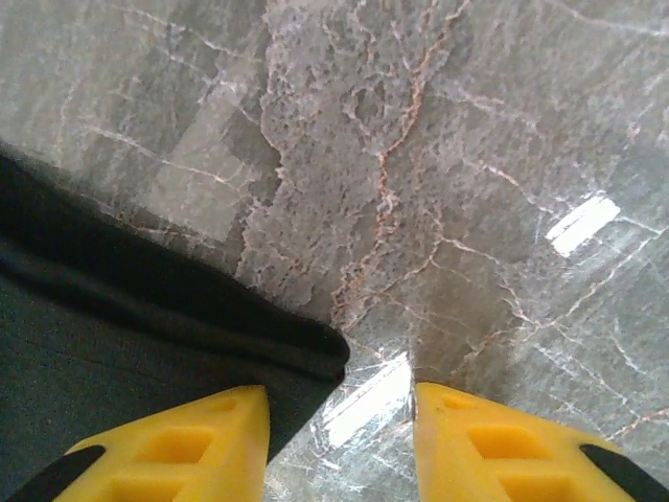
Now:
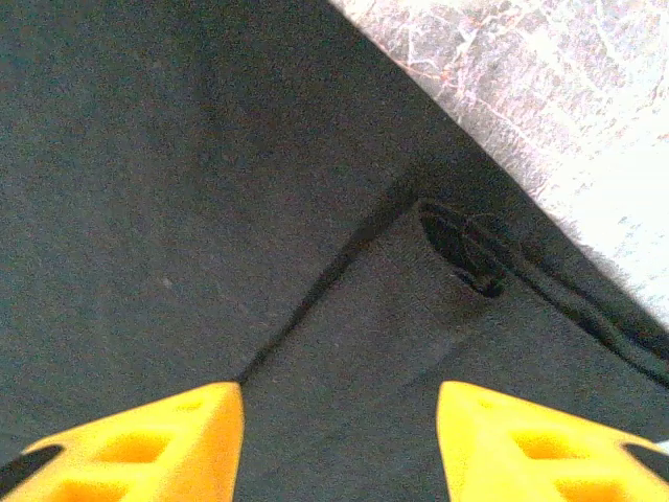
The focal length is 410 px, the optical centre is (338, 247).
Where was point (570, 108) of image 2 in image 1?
[588, 407]
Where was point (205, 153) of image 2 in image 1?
hidden
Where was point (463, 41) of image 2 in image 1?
[471, 351]
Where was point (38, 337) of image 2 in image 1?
out of view
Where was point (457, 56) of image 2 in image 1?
[464, 364]
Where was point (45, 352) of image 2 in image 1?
out of view
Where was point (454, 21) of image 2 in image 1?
[459, 333]
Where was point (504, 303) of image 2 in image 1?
out of view
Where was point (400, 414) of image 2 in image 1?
out of view
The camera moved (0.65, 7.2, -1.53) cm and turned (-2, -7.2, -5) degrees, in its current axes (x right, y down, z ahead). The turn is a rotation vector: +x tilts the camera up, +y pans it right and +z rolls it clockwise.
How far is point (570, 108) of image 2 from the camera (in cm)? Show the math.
In image 1: (588, 407)
Lens distortion: small
Corrected for the turn = (588, 407) rotated by (2, 7.2, 5) degrees = (644, 429)
Disparity in y = 429 − 108 = 321 px
Pixels from centre = 429 − 247 = 182 px
Depth = (focal length × move down − pixels from centre × move ahead) / disparity = (410 × 7.2 − 182 × (-1.53)) / 321 = (2952 − (-278.46)) / 321 = 3230.46 / 321 = 10.1 cm
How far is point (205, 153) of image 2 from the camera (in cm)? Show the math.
In image 1: hidden, so can't triangulate
Depth by eye ≈ 12.6 cm
